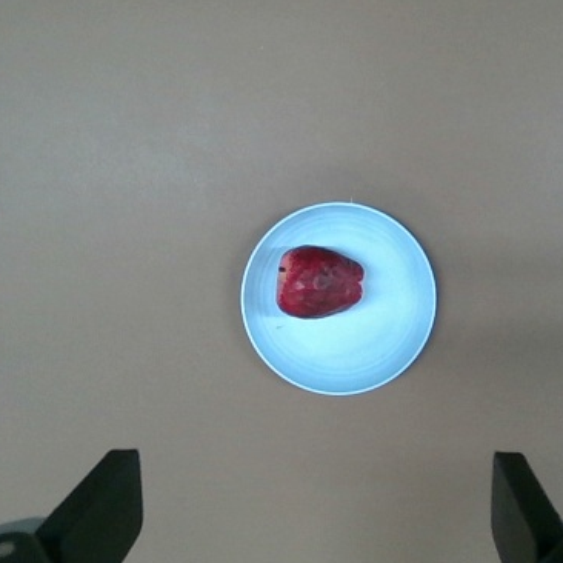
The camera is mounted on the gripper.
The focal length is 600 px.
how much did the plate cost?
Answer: Can't tell the price from a photo.
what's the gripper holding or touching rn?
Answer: Nothing, it's open and empty.
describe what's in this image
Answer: A red apple sits on a round light blue plate on a plain grayish-brown surface, with two dark gripper fingers at the bottom corners.
What is the forward (approach-axis) distance from the jaw tips to the apple at (320, 280)?
Answer: 40.4 centimetres
